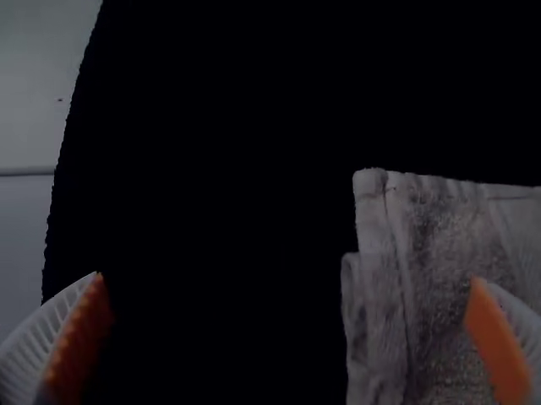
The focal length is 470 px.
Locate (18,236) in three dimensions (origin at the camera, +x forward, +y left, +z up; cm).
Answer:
(18.2, 12.8, -1.2)

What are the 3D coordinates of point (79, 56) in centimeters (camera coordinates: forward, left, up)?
(21.1, 11.3, 8.2)

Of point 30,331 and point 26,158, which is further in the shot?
point 26,158

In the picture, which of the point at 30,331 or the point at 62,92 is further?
the point at 62,92

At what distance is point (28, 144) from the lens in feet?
0.635

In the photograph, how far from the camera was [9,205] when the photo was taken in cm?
18.6

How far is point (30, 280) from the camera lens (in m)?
0.176

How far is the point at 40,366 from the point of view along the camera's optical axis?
9.5 cm

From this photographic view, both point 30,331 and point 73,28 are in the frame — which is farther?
point 73,28

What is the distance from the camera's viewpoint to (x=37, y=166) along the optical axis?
19.2 cm

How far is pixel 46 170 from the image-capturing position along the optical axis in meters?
0.192

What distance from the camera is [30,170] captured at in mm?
191

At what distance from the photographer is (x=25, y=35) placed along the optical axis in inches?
8.47

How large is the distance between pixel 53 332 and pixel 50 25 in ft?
0.638

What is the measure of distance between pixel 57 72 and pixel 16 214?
0.079 meters

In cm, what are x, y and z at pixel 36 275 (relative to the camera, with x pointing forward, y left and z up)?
(17.7, 11.4, -2.9)

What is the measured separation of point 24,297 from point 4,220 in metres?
0.040

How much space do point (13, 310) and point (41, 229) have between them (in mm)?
41

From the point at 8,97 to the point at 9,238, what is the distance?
3.19 inches

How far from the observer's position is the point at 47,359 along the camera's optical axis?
9.8 cm
